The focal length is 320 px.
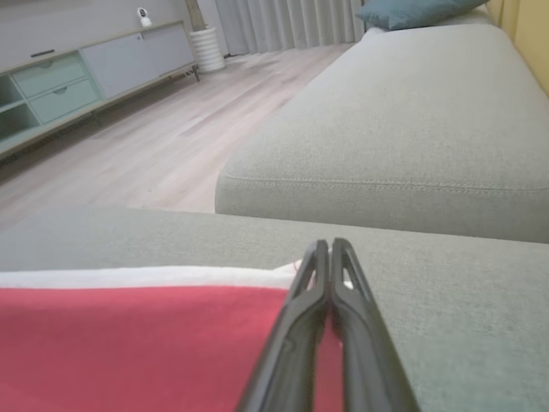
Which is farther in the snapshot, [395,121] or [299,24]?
[299,24]

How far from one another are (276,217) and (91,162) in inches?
65.74

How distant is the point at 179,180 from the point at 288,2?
2840mm

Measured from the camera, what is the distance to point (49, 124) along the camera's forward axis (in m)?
2.04

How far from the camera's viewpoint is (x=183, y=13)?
3.20 metres

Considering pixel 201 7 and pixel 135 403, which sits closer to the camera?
pixel 135 403

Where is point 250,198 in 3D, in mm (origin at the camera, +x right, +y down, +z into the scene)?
(-36, -11, 505)

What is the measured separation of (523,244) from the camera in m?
0.23

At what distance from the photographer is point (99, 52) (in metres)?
2.25

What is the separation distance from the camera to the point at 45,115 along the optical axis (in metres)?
2.03

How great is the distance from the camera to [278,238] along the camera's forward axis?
301mm

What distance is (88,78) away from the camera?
221.7 cm

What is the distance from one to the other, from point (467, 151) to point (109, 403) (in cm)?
43.1

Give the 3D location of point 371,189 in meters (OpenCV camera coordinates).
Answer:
(0.130, -0.022, 0.412)

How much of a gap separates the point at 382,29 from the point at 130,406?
1.62 meters

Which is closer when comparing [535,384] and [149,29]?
[535,384]

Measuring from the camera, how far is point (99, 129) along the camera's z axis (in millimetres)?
2345

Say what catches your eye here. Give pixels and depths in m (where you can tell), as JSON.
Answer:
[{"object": "teal pillow", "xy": [429, 0], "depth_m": 1.185}, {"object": "garment", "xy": [94, 346]}, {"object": "low cabinet", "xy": [11, 103], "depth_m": 1.924}]
